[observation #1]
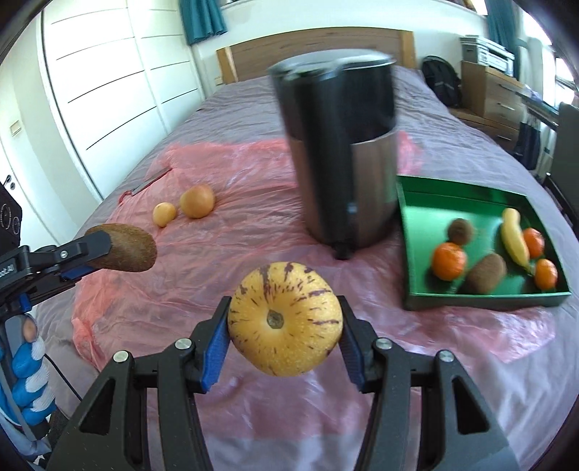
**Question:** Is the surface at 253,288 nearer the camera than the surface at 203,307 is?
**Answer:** yes

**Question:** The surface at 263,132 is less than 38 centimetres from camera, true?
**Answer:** no

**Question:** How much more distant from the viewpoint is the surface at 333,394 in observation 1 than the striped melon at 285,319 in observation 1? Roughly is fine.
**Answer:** around 7 centimetres

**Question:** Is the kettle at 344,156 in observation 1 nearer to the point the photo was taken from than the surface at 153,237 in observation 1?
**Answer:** yes

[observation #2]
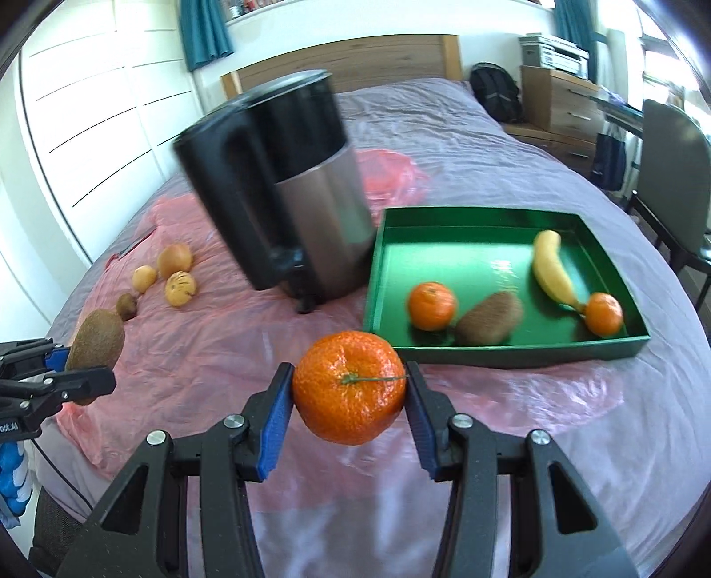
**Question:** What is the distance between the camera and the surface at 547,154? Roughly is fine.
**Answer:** around 56 centimetres

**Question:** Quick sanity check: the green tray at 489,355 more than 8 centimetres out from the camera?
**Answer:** yes

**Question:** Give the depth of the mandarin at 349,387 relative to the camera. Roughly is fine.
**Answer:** around 10 centimetres

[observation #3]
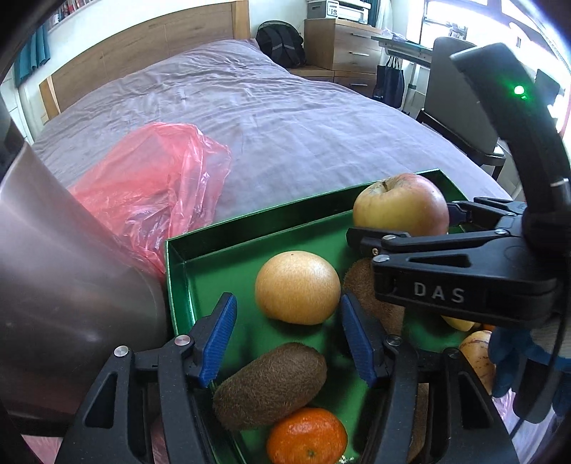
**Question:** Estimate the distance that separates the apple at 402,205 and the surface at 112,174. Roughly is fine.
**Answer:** around 33 centimetres

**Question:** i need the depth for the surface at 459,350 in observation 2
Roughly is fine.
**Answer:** around 19 centimetres

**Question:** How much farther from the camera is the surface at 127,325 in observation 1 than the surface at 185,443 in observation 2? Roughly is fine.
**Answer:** 17 centimetres

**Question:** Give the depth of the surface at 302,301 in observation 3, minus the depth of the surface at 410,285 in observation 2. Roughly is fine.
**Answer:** -18 centimetres

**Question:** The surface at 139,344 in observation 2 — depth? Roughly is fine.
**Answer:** around 31 centimetres

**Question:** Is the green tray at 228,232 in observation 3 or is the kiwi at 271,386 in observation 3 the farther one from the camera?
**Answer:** the green tray

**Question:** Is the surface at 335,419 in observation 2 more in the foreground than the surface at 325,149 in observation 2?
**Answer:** yes

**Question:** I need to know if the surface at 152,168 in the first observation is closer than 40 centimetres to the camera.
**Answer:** no

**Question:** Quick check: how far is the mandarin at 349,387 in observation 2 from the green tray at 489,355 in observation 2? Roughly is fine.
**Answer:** around 14 centimetres

